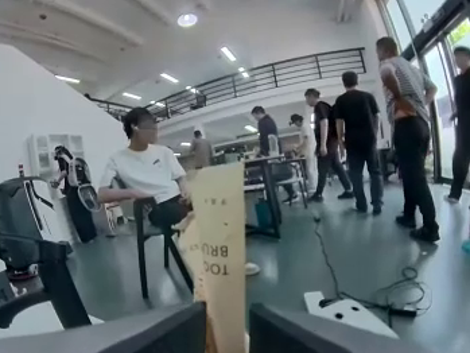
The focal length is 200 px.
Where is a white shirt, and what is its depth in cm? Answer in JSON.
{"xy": [151, 171], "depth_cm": 128.4}
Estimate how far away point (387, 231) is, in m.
1.565
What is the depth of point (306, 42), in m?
4.940
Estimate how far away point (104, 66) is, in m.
6.497
